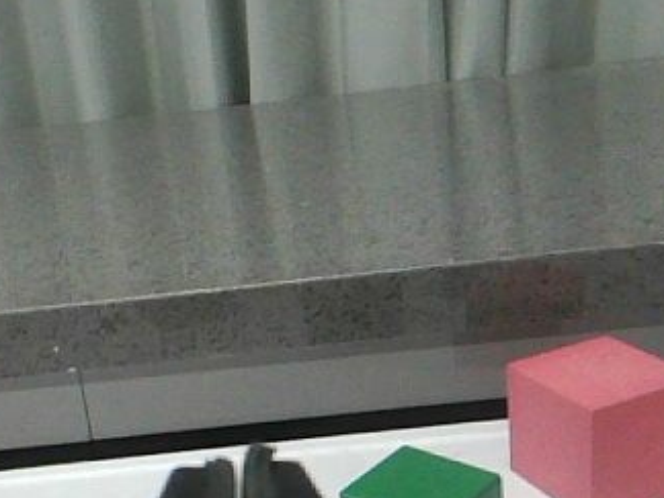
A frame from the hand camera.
Query: I need to know: is the point at (46, 402) over 30 cm from the camera? Return a boolean.
Result: true
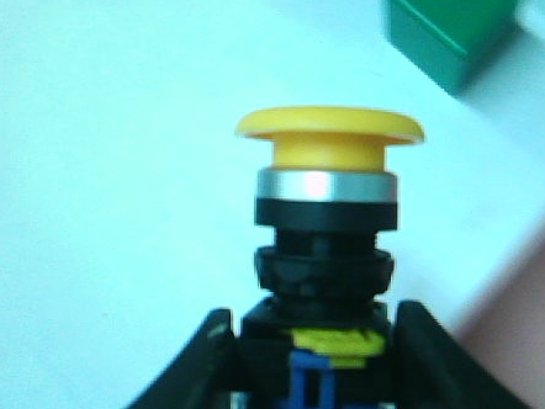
Query: I need to know: is the point at (28, 41) over 10 cm from the camera? Return a boolean.
Result: true
